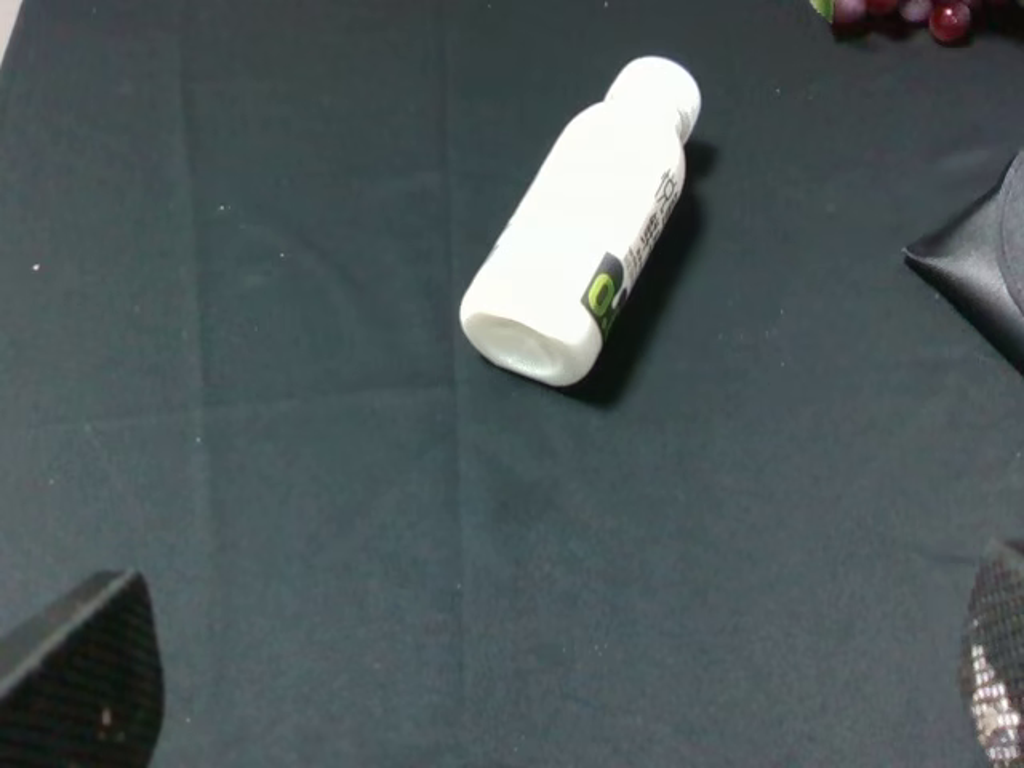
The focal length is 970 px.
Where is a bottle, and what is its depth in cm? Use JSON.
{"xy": [549, 292], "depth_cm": 36.5}
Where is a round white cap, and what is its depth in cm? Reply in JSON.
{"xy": [656, 80], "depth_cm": 42.0}
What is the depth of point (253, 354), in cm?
41.2
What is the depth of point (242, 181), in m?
0.458
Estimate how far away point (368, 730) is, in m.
0.338
